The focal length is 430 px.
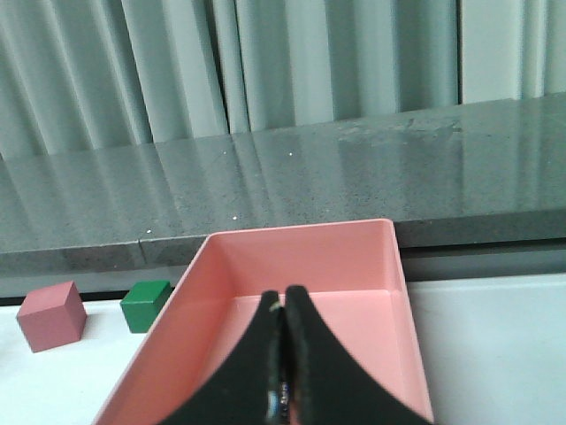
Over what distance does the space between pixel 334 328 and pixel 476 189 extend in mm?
277

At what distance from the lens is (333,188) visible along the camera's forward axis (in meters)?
0.692

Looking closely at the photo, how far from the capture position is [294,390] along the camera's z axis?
0.273ft

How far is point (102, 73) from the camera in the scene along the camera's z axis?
1216 mm

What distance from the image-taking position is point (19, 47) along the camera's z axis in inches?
46.75

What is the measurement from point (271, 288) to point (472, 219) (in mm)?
271

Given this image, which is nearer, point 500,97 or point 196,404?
point 196,404

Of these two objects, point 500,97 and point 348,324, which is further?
point 500,97

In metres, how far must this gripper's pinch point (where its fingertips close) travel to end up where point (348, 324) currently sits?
0.426

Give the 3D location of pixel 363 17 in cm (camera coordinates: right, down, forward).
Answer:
(20.5, -45.7, 108.5)

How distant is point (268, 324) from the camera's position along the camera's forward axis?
92 millimetres

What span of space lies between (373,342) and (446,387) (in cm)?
8.8

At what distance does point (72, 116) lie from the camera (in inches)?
51.01

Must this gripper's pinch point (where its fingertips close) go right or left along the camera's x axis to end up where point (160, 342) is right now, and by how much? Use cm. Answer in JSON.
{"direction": "left", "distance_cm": 11.7}

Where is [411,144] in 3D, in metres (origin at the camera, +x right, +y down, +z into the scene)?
(0.252, -0.110, 0.837)

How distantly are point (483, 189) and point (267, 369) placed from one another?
0.591 meters

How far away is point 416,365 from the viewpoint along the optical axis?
32.5 cm

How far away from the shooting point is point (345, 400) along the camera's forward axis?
0.216 ft

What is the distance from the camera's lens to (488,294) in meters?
0.535

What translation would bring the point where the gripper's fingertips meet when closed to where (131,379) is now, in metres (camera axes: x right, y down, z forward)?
(-0.127, 0.115, 0.249)

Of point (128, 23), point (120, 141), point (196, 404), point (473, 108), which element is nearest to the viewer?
point (196, 404)

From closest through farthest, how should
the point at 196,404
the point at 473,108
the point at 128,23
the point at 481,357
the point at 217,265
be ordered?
the point at 196,404 < the point at 481,357 < the point at 217,265 < the point at 473,108 < the point at 128,23

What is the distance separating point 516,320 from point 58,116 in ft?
4.148

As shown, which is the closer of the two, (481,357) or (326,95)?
(481,357)

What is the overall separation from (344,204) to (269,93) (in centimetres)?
62.7

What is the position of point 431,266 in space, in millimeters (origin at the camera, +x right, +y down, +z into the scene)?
(199, 85, 575)

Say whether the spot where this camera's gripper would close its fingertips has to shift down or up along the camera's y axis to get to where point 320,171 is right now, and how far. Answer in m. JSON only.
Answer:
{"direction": "up", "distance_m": 0.087}
